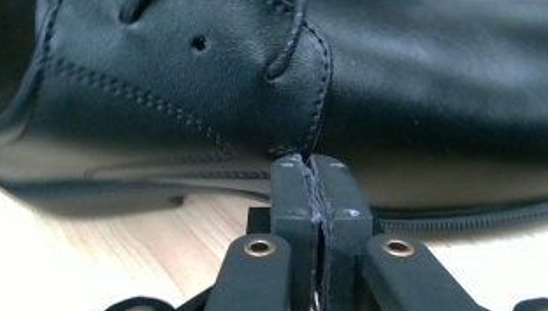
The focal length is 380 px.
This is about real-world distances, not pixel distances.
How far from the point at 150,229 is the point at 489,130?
0.142 m

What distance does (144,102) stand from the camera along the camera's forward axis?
9.8 centimetres

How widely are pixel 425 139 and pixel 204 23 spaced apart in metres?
0.066

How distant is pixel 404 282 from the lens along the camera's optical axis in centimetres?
6.0

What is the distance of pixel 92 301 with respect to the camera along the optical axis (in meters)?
0.165

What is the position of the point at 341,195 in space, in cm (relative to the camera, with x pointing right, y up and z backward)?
(1.5, -0.9, -8.3)

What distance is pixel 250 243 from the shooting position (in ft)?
0.235

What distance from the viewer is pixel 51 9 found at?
91 mm

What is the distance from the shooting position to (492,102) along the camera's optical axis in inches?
4.04

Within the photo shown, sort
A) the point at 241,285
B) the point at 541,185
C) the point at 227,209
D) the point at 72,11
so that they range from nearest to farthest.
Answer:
1. the point at 241,285
2. the point at 72,11
3. the point at 541,185
4. the point at 227,209

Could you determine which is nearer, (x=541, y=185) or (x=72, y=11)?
(x=72, y=11)

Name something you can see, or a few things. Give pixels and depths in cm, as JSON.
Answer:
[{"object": "shoe", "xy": [396, 86], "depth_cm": 10.1}]

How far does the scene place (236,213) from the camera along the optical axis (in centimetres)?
16.7

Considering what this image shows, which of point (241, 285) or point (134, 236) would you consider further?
point (134, 236)

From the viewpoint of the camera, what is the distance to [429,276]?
0.201 ft

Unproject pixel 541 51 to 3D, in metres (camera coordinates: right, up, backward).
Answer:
(0.079, 0.030, -0.112)

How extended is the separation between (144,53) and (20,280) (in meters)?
0.149

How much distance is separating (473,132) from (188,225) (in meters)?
0.121
